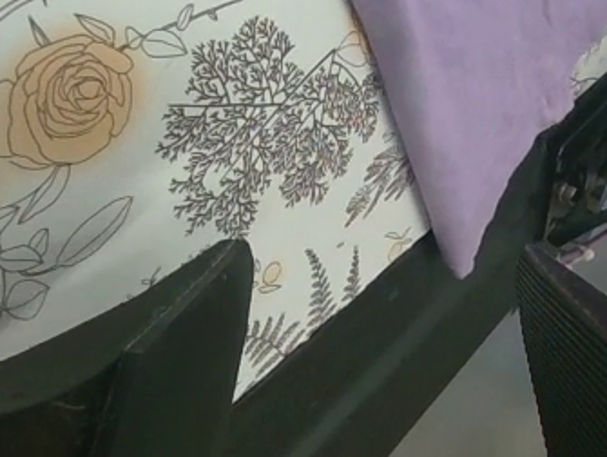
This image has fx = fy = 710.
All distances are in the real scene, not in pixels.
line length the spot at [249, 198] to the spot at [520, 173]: 20.1 centimeters
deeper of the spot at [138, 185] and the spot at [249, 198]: the spot at [249, 198]
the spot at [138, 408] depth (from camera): 9.1 centimeters
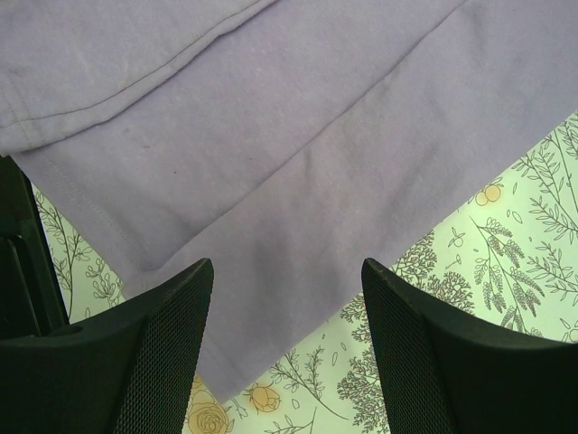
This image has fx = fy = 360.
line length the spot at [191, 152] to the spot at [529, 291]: 22.8 centimeters
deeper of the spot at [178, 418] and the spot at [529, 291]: the spot at [529, 291]
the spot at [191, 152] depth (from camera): 21.7 centimeters
